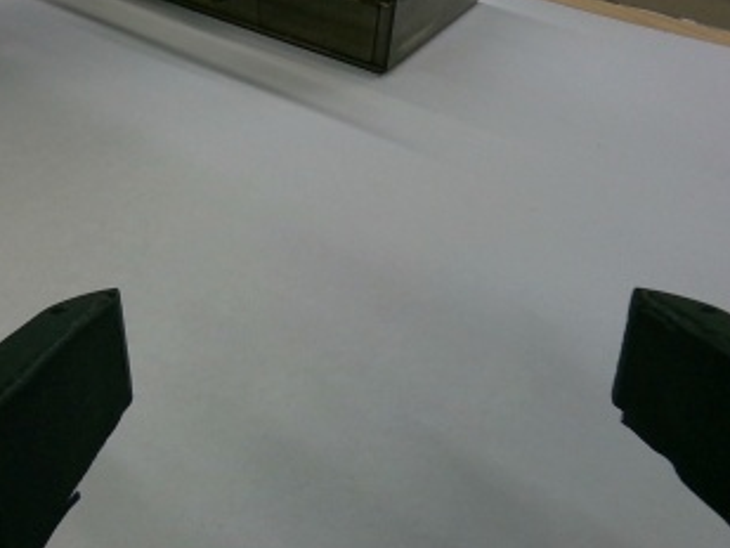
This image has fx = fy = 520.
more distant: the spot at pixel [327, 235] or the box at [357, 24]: The box at [357, 24].
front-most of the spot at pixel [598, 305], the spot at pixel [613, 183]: The spot at pixel [598, 305].
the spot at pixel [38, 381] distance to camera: 2.3 inches.
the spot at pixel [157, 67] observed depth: 9.8 inches.
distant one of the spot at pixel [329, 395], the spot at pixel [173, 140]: The spot at pixel [173, 140].
